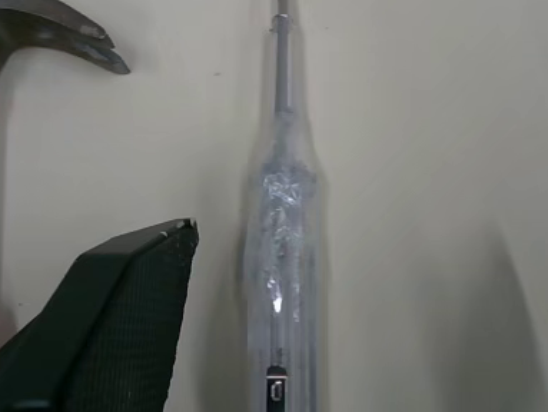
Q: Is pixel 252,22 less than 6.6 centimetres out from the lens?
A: nope
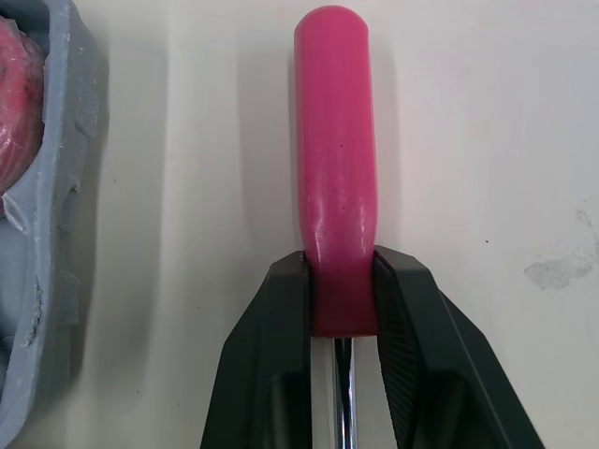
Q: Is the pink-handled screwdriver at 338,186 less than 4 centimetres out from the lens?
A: nope
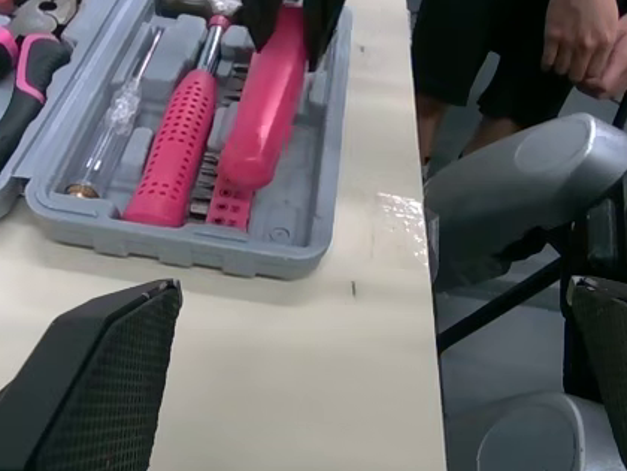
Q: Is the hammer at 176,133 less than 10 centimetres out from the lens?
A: nope
